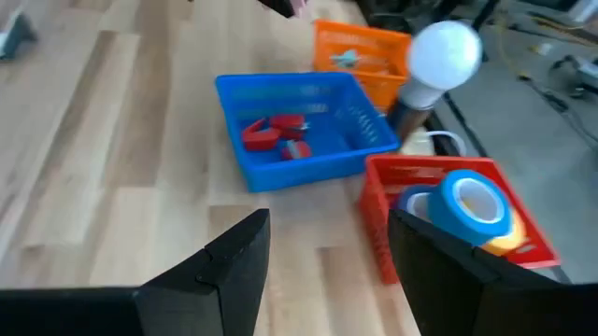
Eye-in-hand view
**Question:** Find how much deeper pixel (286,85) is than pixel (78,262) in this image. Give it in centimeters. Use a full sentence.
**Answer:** The camera's distance to pixel (286,85) is greater than its distance to pixel (78,262) by 11 cm.

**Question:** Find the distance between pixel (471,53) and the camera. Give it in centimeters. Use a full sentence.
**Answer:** Measured from the camera, pixel (471,53) is 25 cm away.

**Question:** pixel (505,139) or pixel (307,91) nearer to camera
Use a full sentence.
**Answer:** Weighing pixel (505,139) against pixel (307,91) for camera distance, the nearer is pixel (307,91).

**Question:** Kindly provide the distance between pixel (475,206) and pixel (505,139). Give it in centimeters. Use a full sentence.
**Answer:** The actual distance between pixel (475,206) and pixel (505,139) is close to 219 cm.

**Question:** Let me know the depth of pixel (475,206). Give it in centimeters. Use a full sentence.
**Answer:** Judging by eye, pixel (475,206) is 26 cm from the camera.

